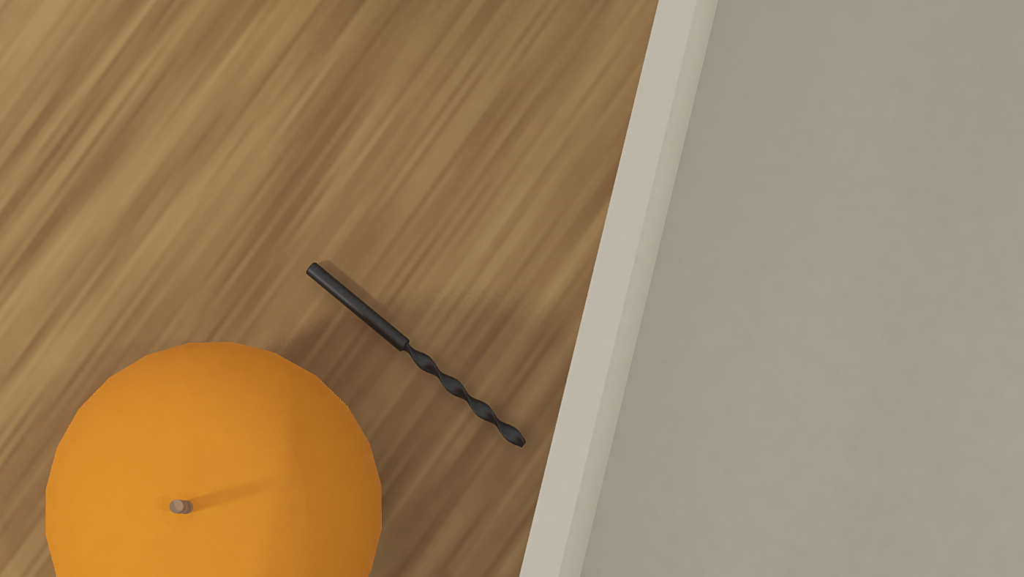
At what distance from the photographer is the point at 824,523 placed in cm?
50.1

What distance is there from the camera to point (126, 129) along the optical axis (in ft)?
1.704

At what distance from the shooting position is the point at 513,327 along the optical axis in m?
0.511

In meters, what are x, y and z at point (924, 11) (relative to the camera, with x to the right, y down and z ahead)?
(0.086, -0.058, 0.511)

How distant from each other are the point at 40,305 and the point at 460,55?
103 millimetres

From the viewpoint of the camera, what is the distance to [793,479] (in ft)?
1.647

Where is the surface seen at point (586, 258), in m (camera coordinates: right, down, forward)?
(0.016, -0.006, 0.512)

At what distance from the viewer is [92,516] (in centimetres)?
45.5

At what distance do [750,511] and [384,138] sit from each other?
109 mm

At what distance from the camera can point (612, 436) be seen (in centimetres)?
49.2

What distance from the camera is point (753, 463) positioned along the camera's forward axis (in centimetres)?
50.3

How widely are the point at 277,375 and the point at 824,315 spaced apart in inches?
4.58

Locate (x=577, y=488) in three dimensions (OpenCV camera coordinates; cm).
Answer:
(0.9, 2.8, 33.7)

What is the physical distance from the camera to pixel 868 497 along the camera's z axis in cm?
50.1

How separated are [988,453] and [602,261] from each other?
0.607ft

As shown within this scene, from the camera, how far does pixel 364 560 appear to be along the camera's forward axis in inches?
18.53

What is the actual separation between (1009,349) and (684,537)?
0.077 m

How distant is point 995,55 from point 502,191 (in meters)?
0.107
